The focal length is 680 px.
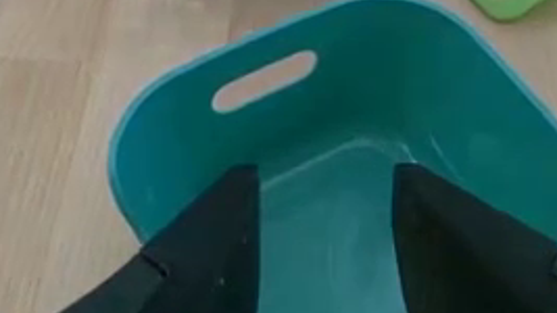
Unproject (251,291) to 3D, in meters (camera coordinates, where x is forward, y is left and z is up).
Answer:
(0.086, 0.003, -0.017)

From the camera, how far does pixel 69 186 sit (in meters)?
0.221

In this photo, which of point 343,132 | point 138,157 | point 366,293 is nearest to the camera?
point 138,157

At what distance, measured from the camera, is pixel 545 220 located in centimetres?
18.2

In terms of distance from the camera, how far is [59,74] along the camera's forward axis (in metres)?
0.244

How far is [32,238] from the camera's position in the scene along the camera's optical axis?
21.2cm

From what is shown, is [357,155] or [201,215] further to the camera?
[357,155]

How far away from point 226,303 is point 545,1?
0.231 metres

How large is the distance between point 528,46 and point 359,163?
8.3 centimetres

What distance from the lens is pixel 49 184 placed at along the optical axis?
221 millimetres

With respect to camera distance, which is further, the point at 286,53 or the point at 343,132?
the point at 343,132

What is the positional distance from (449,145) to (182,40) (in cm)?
10.6

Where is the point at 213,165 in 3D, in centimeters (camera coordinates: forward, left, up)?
(20.6, 2.0, -0.2)

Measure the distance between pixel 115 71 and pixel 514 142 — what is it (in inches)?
5.50

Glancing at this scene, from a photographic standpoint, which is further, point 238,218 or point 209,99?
point 209,99

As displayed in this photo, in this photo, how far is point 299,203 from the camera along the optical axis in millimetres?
217

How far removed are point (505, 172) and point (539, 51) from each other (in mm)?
78

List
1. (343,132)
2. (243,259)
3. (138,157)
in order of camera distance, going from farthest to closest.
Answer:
(343,132) → (138,157) → (243,259)

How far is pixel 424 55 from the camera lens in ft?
0.644

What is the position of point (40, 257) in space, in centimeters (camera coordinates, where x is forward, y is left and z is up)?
(20.9, 7.2, -3.0)

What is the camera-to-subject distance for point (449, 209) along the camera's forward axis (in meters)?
0.087

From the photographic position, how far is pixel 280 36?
182mm

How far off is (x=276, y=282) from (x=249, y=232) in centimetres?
12.6
